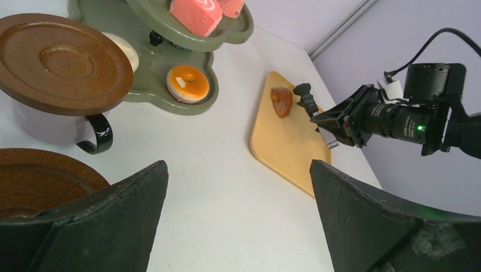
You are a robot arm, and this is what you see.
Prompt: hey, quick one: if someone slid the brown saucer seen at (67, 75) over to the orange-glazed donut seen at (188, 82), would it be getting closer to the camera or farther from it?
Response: farther

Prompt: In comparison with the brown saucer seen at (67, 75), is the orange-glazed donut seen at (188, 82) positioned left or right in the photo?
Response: right

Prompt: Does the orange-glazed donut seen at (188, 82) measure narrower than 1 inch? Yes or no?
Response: no

